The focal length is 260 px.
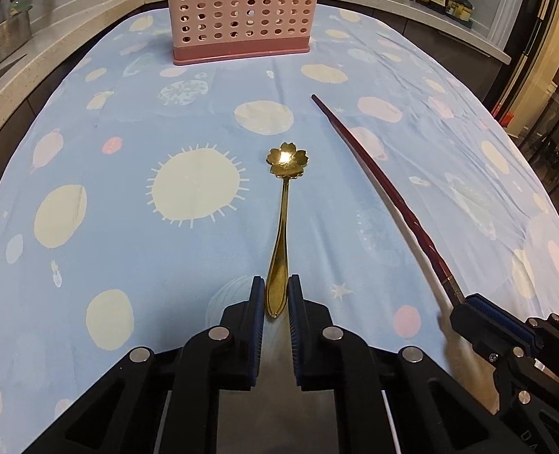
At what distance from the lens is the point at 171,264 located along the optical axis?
0.443ft

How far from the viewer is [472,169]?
0.672 ft

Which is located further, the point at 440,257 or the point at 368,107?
the point at 368,107

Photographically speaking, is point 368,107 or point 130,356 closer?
point 130,356

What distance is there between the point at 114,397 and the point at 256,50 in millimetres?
347

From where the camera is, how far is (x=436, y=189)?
0.603 feet

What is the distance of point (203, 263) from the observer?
137 mm

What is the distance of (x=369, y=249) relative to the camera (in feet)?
0.496

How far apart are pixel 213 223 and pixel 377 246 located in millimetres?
101

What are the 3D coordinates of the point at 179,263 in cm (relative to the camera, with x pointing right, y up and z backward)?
(-5.5, -2.0, -13.6)

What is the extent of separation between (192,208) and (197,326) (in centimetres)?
7.2

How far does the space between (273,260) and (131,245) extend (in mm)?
85

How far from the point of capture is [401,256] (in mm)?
150

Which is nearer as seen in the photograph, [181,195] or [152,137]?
[181,195]

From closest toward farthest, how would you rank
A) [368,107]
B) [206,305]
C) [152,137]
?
[206,305]
[152,137]
[368,107]

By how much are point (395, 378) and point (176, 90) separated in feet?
0.900

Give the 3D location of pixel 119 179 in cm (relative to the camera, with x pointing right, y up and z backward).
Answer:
(-11.5, 3.3, -16.0)

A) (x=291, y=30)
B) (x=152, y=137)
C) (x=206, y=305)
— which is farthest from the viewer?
(x=291, y=30)

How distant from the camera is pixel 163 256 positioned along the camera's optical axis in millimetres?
137

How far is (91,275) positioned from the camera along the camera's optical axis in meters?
0.124

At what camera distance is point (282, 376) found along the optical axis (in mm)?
111

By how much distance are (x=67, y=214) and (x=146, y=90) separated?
15.3cm

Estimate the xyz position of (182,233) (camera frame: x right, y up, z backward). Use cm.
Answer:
(-5.6, -0.4, -14.5)
